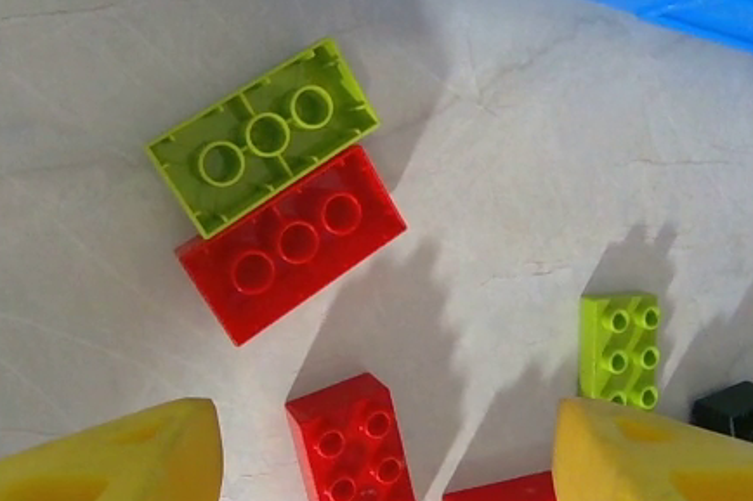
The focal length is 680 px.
If this photo is mirrored horizontally, which side of the lime green brick near (229, 158) will the red lego near (346, 423) be on, left or right?
left
Two claims: the lime green brick near (229, 158) is to the left of the red lego near (346, 423), or the lime green brick near (229, 158) is to the right of the red lego near (346, 423), from the camera's view. Which direction appears in the true claim: left or right?
left
